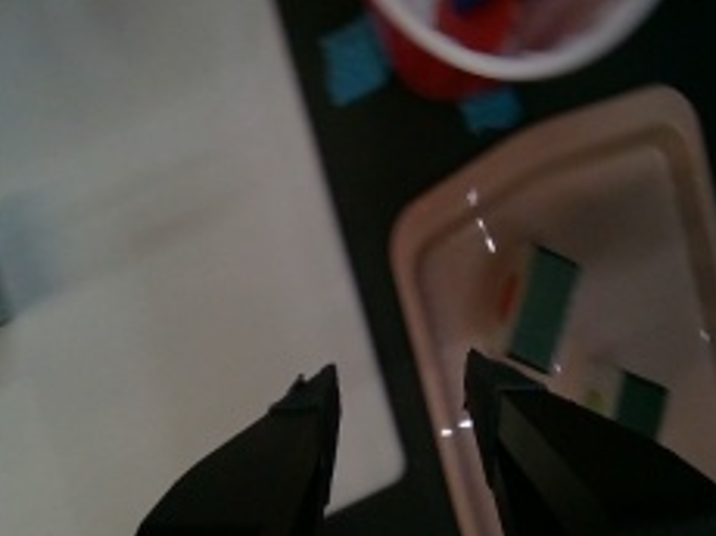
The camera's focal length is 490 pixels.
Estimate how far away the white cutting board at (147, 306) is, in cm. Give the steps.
Real size ≈ 16.0 cm
Edge pixels: (14, 306), (356, 306)
Apparent size = 356 − 14 = 342 px
Depth = focal length × real size / apparent size = 490 × 16.0 / 342 = 22.9 cm
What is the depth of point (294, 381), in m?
0.232
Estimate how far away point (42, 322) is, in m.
0.226
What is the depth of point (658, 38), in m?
0.225
